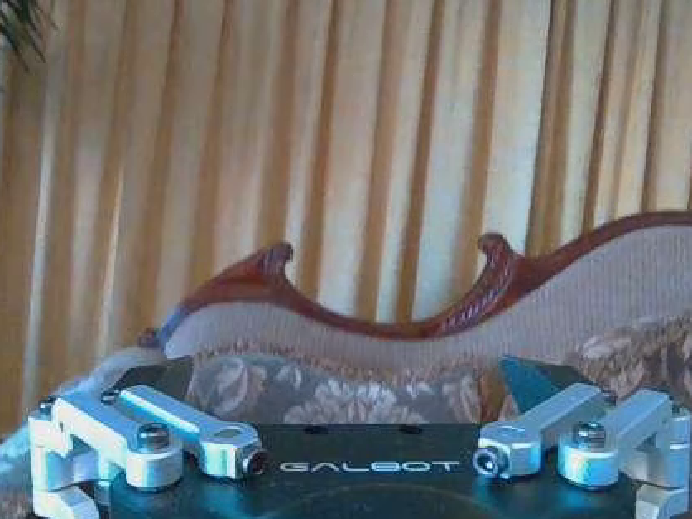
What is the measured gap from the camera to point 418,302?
229.9 centimetres

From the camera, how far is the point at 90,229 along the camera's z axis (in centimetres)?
221.2

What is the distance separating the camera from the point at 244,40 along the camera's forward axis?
2168 millimetres

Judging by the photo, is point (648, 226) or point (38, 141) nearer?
point (648, 226)

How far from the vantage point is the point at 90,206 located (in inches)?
86.67

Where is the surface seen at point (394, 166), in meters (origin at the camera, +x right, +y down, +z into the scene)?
(0.166, -0.322, 2.241)

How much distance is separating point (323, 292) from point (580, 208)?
0.953m

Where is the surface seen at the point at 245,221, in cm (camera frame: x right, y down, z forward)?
(-34.8, -13.4, 223.5)

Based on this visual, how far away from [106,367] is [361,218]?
104.8cm

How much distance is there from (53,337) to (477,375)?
4.859 feet

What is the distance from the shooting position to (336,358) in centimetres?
162.2

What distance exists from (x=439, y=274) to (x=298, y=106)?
756 millimetres

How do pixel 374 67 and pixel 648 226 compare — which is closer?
pixel 648 226

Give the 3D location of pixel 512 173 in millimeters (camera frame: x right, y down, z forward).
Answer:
(565, -296, 2232)

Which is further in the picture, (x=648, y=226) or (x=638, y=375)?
(x=648, y=226)

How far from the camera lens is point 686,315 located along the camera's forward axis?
59.97 inches

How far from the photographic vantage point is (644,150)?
7.629ft

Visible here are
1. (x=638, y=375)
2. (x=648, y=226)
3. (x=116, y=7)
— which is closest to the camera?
(x=638, y=375)

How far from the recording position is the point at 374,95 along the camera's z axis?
2.211m

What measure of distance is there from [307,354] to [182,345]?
1.039 feet

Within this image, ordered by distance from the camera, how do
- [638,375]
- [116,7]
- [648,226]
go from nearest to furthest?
[638,375] → [648,226] → [116,7]

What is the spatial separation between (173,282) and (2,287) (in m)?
0.585

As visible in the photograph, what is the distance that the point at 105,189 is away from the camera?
86.51 inches
